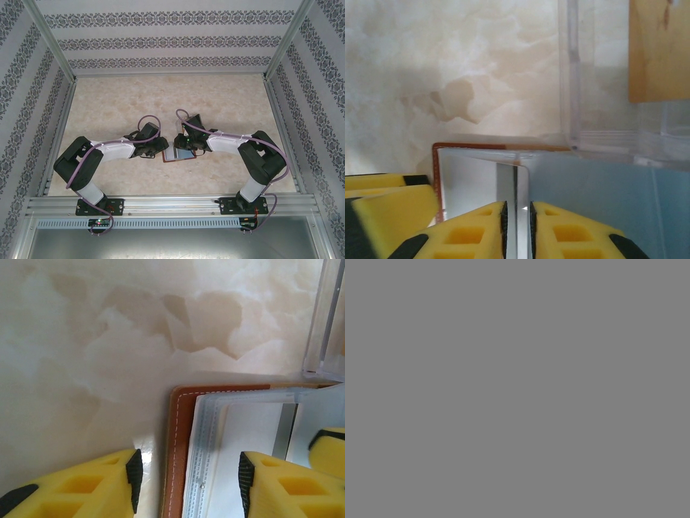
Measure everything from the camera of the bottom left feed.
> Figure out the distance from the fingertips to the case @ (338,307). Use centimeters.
13.4cm.
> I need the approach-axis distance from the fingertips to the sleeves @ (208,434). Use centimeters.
1.3cm.
